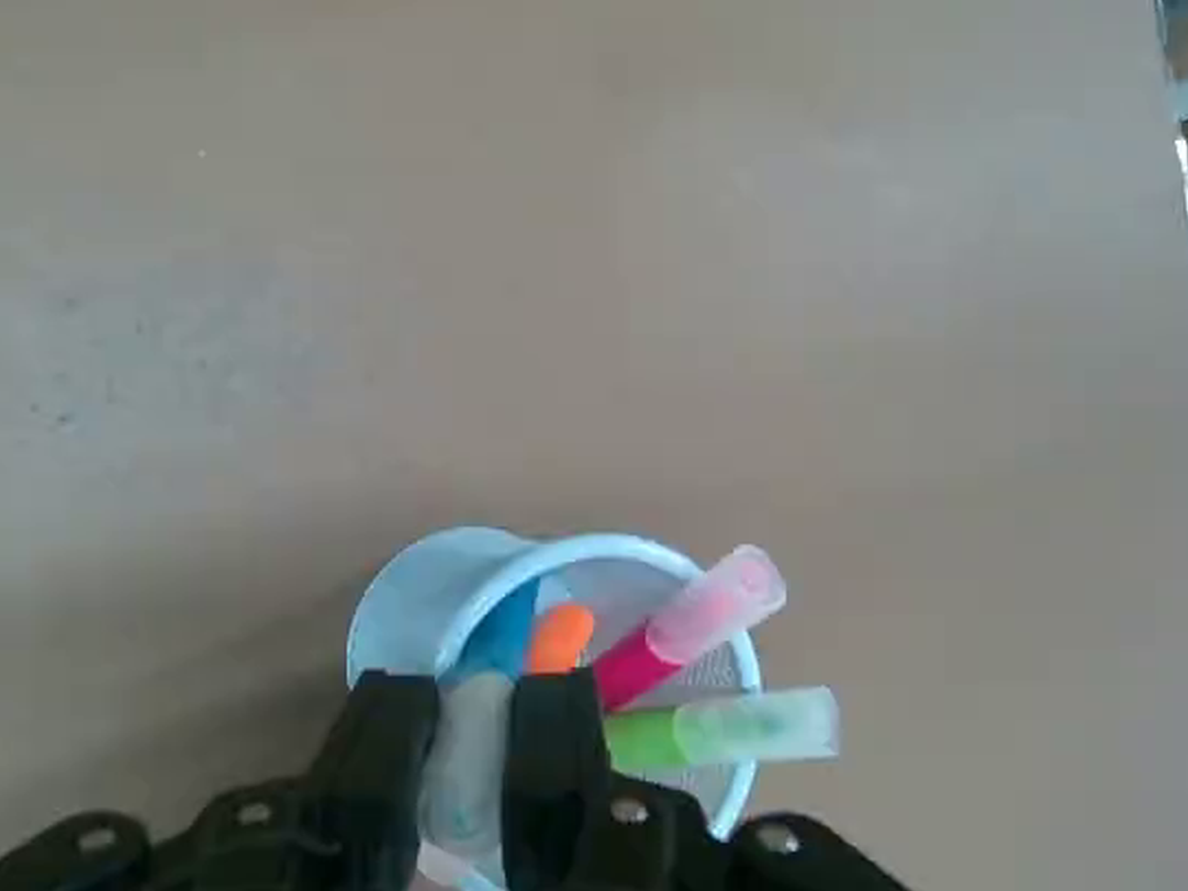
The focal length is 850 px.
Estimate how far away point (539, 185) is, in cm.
29.6
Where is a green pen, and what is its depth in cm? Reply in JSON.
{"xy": [721, 731], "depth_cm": 20.2}
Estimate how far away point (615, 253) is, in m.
0.307
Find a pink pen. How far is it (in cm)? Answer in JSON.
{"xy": [688, 626], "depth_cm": 20.4}
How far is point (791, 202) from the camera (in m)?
0.338
